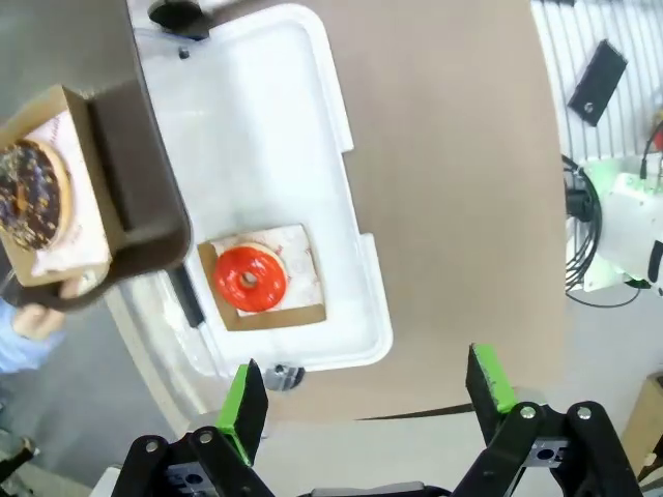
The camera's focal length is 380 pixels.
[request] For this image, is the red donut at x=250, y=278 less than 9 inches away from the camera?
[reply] no
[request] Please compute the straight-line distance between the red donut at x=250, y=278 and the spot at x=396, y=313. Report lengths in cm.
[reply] approximately 19.4 centimeters
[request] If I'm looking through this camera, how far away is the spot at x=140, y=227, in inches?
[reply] approximately 9.6 inches
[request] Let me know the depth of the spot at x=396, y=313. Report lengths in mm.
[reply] approximately 486 millimeters
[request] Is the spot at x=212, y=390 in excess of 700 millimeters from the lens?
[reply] no
